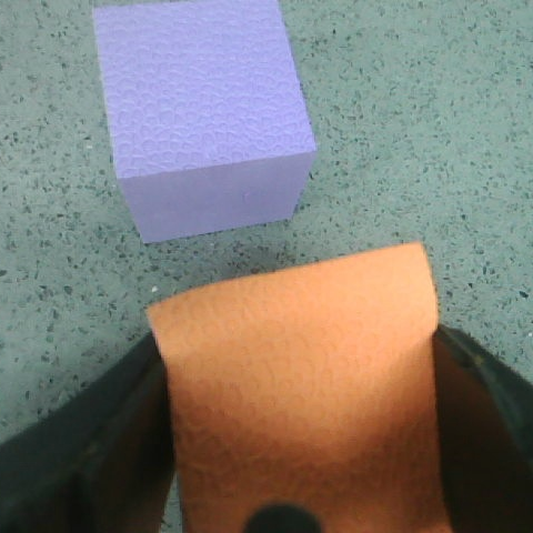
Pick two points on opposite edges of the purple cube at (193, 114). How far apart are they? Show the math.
Real size ≈ 5.9 cm
Edges: (109, 127), (303, 99)
Size in pixels = √((303 - 109)² + (127 - 99)²) = 196 px
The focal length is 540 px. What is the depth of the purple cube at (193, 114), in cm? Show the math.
Depth = focal length × real size / size in pixels = 540 × 5.9 / 196 = 16.3 cm
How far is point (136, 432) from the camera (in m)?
0.09
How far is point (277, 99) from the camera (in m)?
0.17
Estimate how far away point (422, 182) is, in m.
0.24
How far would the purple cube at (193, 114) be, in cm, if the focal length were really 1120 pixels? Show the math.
Depth = focal length × real size / size in pixels = 1120 × 5.9 / 196 = 33.7 cm
